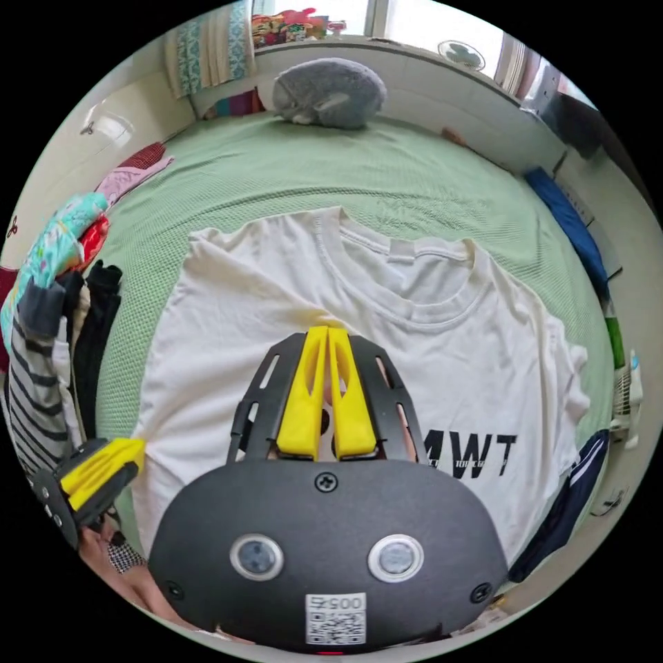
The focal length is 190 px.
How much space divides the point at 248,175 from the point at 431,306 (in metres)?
0.370

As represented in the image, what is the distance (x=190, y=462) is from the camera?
0.123 metres

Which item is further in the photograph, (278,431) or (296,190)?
(296,190)

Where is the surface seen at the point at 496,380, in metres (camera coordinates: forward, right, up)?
(0.145, 0.159, -0.044)

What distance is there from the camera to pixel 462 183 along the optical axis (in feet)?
1.003

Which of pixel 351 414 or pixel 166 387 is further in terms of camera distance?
pixel 166 387

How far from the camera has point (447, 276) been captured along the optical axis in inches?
7.01

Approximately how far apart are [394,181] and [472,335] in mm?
304

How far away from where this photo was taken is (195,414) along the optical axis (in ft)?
0.444

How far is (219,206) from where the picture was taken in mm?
219

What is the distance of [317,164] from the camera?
286 millimetres

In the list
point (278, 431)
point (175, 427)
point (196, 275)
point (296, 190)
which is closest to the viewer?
point (278, 431)

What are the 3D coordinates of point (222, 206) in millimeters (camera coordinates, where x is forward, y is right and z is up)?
(218, -163, 188)

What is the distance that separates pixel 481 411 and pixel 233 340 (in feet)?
0.759

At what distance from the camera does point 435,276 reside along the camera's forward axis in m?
0.176

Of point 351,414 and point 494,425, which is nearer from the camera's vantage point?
point 351,414

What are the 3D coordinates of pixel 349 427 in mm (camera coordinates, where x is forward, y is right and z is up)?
(65, 5, -33)

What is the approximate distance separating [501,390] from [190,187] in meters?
0.585

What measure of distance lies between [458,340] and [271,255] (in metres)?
0.205

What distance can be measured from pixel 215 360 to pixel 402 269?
0.194m

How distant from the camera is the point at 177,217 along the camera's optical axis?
0.216 metres

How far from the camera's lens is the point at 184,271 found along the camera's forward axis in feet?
0.565

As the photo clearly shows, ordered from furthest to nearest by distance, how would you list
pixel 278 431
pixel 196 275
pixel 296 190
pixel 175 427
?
pixel 296 190 → pixel 196 275 → pixel 175 427 → pixel 278 431
